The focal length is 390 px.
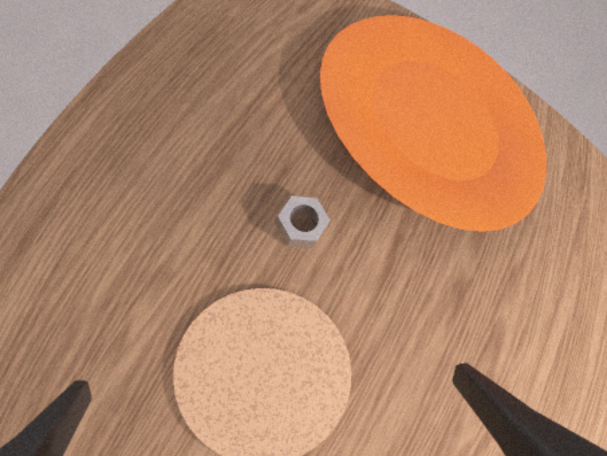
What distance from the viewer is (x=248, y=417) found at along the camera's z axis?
7.31 inches

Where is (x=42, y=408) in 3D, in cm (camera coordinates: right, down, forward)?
(-14.3, 9.9, 16.6)

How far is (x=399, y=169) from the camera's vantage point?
24.5 cm

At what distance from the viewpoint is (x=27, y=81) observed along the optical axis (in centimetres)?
104.0

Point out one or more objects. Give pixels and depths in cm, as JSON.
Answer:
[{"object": "coaster", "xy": [261, 376], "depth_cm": 19.4}, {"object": "plate", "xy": [434, 121], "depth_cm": 27.5}, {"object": "nut", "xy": [308, 211], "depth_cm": 22.7}]

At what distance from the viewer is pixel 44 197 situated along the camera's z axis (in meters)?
0.21

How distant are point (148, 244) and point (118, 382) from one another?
8.0 centimetres

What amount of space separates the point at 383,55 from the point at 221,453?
29.3cm

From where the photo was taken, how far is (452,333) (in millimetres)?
227

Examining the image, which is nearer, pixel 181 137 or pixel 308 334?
pixel 308 334

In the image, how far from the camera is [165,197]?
0.22 metres

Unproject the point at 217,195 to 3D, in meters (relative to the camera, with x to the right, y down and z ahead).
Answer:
(-0.050, -0.020, 0.228)

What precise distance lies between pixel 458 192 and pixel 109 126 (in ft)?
0.77

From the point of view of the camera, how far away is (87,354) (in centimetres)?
18.2

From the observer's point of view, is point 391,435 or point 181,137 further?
point 181,137

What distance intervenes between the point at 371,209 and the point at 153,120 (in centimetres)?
15.2

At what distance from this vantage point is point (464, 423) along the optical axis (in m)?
0.21
